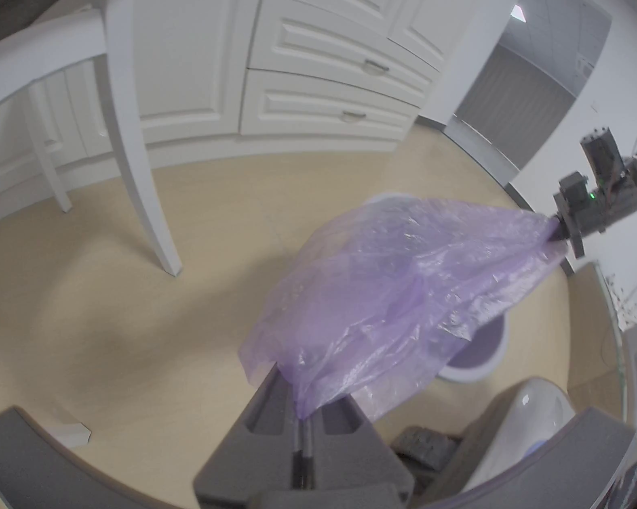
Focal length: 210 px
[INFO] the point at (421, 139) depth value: 137 cm
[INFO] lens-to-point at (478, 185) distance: 127 cm
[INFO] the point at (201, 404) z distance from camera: 24 cm
